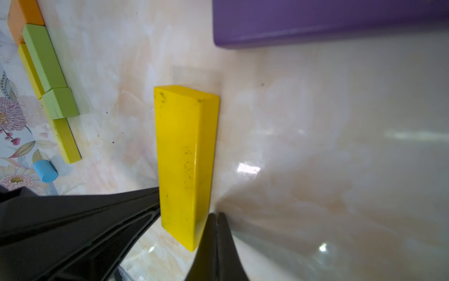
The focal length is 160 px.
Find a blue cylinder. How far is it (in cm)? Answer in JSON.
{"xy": [45, 169], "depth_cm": 38.0}
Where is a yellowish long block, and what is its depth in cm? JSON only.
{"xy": [65, 139], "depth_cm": 21.7}
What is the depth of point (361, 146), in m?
0.05
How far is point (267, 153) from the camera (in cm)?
6.8
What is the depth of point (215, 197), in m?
0.09
